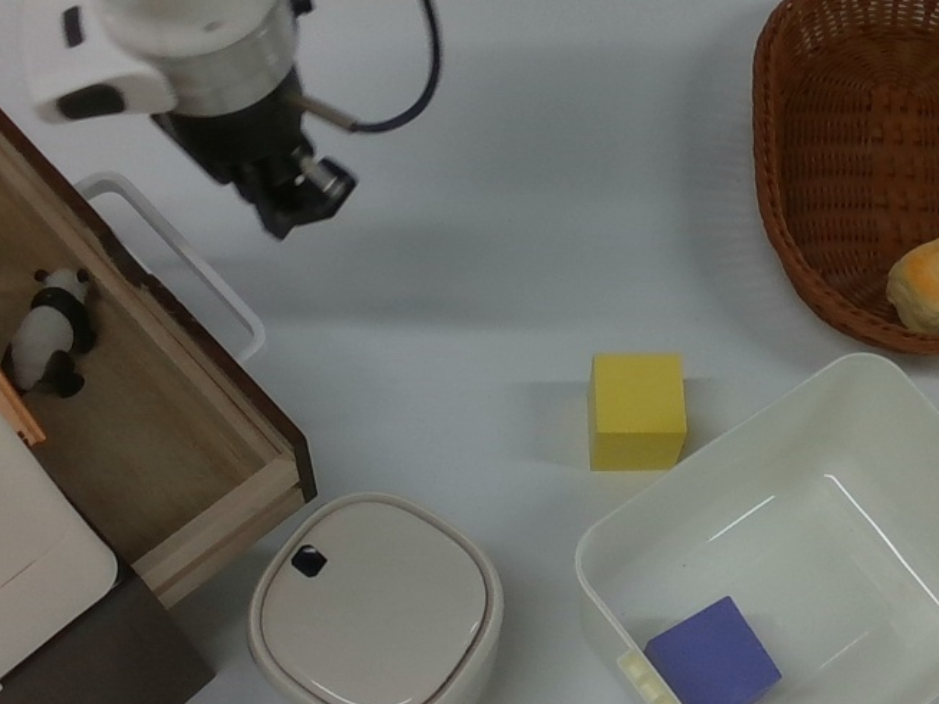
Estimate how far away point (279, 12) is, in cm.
58.9
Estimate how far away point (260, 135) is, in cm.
65.4
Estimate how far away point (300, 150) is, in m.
0.694
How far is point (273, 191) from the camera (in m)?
0.737
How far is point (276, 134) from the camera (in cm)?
66.1
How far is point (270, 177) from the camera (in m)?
0.713
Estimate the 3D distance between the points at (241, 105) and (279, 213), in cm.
15.8
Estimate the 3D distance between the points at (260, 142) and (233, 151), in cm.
1.5
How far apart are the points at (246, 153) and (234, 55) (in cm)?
8.5
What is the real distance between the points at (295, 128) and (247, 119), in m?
0.042
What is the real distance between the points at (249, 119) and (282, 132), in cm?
3.1
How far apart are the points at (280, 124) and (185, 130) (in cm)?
4.8
